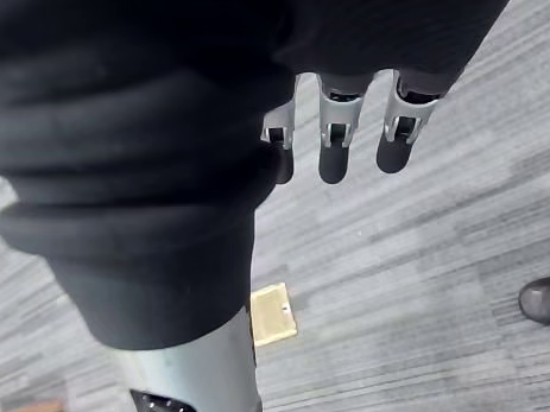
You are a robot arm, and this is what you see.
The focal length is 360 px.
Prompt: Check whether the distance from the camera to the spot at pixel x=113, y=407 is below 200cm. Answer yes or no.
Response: yes

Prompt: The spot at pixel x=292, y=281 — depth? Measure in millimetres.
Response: about 738mm

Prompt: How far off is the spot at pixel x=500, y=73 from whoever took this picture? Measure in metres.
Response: about 0.593m

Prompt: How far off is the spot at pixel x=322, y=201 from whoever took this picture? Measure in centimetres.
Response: about 72.4cm

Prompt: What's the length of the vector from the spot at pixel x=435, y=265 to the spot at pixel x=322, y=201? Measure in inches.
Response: about 9.7in

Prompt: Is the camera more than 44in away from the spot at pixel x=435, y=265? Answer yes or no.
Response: no

